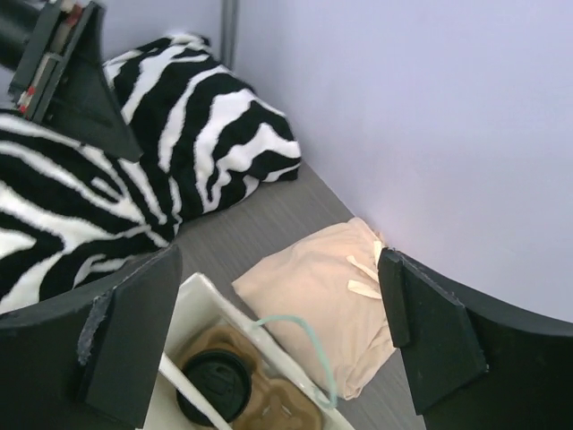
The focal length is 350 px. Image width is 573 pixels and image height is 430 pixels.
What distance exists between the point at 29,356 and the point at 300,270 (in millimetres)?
555

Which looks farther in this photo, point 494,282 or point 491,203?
point 494,282

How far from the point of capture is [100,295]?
0.294 feet

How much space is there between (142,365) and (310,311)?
1.595 ft

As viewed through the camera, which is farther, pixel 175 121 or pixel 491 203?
pixel 175 121

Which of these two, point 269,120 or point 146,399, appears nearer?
point 146,399

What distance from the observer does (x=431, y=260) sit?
615 millimetres

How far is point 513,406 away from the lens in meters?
0.068

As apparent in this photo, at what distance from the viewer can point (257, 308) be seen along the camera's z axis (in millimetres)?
576

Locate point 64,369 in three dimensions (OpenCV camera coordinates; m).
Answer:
(-0.047, 0.032, 0.072)

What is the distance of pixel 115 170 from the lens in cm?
49.7

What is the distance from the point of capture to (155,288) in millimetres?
120

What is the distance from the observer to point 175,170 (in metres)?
0.543

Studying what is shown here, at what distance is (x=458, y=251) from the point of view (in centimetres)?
55.7

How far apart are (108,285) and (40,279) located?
1.424 ft

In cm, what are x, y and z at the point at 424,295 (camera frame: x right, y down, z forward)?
(4.2, 2.5, 10.6)

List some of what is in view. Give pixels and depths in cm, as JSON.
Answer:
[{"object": "takeout coffee", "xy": [216, 385], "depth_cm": 40.8}, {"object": "beige cloth pouch", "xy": [313, 296], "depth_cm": 58.7}, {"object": "brown cardboard tray", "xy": [286, 404], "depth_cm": 49.7}]

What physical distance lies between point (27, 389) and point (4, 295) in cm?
46.1
